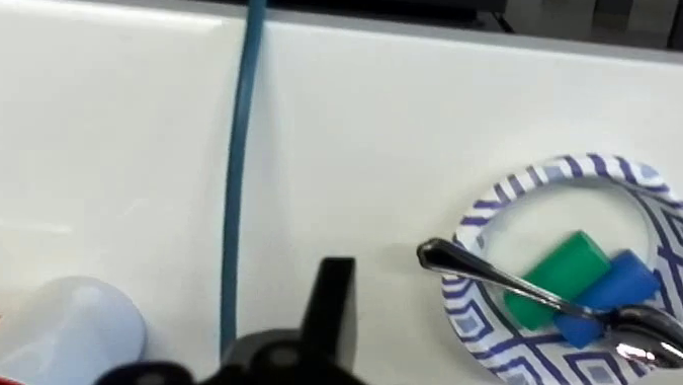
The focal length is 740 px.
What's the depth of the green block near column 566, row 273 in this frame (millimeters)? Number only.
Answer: 409
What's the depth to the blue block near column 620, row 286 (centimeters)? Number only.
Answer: 40.7
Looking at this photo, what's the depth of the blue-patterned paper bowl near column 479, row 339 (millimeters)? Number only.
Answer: 418
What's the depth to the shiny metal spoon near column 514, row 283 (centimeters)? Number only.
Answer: 39.8
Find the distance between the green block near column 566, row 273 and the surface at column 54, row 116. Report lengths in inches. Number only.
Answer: 11.7
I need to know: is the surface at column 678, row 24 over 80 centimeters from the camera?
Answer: nope
